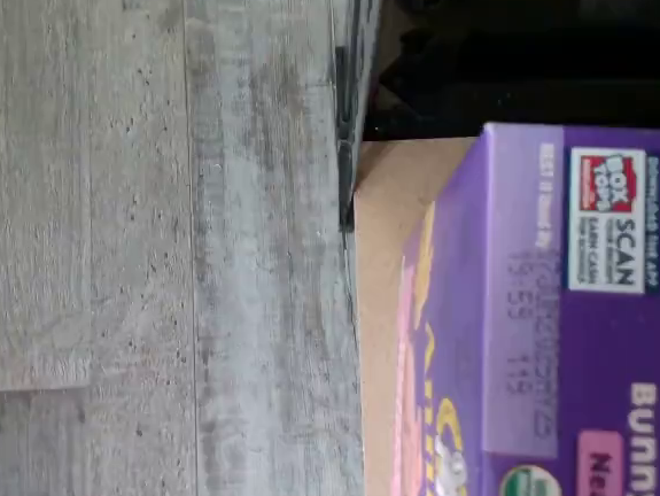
From the camera, how far is the grey floor at (152,257)? Not visible? Then just say "n/a". -> 0.394 meters
What is the range offset of the spot at pixel (121,124) behind the spot at pixel (388,283)? -> 0.084 meters
Need depth of the spot at pixel (48,425) from the camera. -> 0.380 meters
